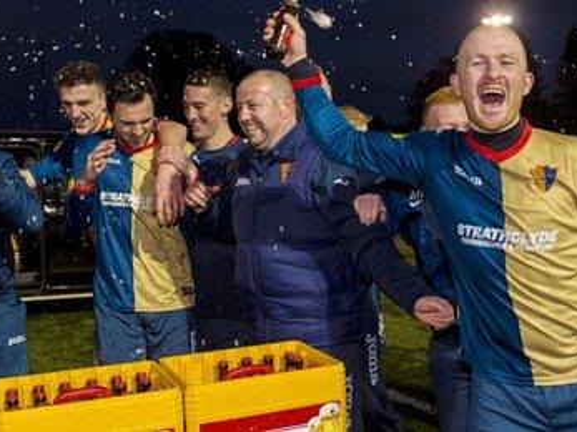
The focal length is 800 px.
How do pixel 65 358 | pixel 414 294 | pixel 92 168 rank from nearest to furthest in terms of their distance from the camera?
1. pixel 414 294
2. pixel 92 168
3. pixel 65 358

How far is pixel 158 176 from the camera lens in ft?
14.4

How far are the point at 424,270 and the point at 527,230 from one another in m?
1.24

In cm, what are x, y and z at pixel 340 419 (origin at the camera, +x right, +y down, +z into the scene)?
(18, 72, 281)

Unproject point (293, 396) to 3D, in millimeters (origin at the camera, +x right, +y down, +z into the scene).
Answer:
(17, 620, 2733)

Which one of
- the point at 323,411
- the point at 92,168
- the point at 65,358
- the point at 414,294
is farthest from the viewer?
the point at 65,358

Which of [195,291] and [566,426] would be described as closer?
[566,426]

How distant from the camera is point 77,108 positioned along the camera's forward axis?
5106mm

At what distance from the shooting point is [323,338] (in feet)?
13.1

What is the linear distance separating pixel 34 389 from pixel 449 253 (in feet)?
5.63

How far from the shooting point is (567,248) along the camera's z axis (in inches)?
119

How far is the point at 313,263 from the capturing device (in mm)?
4000

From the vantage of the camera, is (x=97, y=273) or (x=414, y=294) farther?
(x=97, y=273)

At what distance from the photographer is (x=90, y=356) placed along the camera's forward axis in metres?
8.49

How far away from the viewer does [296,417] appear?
2739mm

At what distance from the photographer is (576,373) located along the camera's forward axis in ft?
9.81

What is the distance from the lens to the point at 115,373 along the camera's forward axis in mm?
2924

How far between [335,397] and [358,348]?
1.30 metres

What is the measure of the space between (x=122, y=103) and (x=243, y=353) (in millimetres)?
2347

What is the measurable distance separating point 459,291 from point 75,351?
633 cm

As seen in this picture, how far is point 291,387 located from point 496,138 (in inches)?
48.8

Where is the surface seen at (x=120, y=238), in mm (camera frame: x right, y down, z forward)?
(-1056, 141, 4988)

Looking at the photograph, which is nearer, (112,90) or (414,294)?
(414,294)
